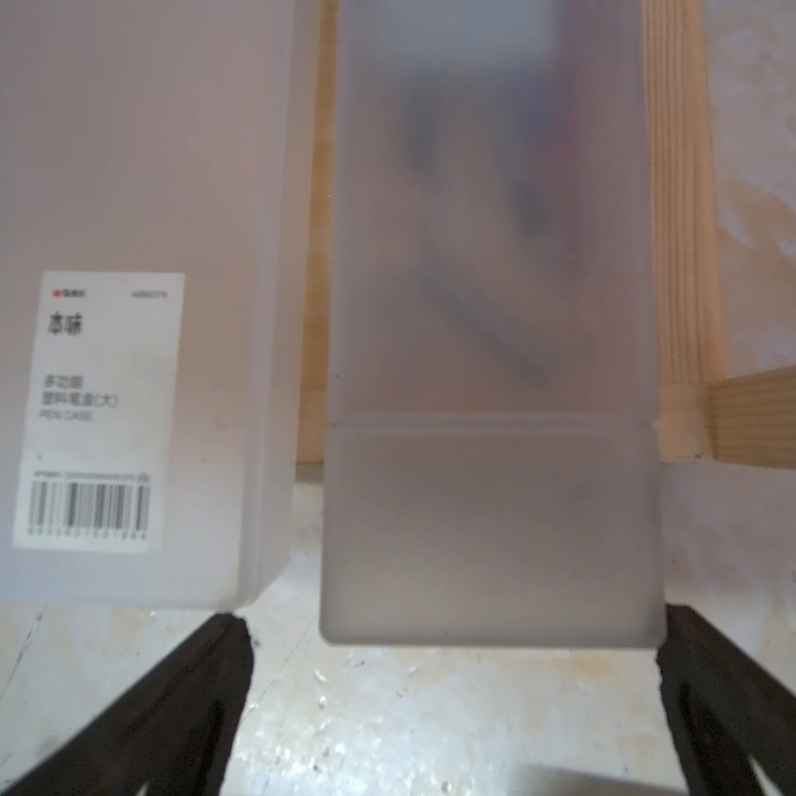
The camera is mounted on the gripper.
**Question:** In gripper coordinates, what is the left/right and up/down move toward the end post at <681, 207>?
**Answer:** Aligning the claw with the end post at <681, 207> in gripper coordinates takes 7.0 cm to the right and 7.4 cm up.

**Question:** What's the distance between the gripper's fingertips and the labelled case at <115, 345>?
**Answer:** 9.8 cm.

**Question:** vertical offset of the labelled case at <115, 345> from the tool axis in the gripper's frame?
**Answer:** The TCP, moving up or down in the gripper frame to center on the labelled case at <115, 345>, needs to go 5.1 cm up.

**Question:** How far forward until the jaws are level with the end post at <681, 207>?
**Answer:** 8.1 cm or so.

